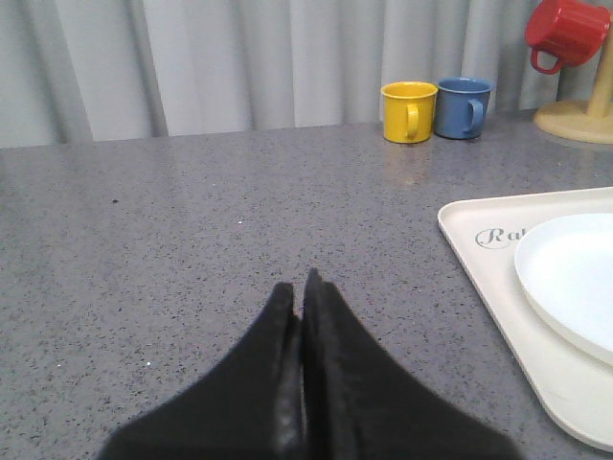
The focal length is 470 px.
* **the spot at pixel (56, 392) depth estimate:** 314 millimeters
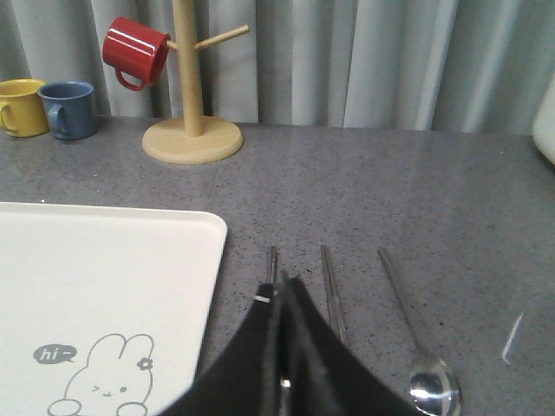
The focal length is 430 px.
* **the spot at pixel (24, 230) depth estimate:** 457 millimeters
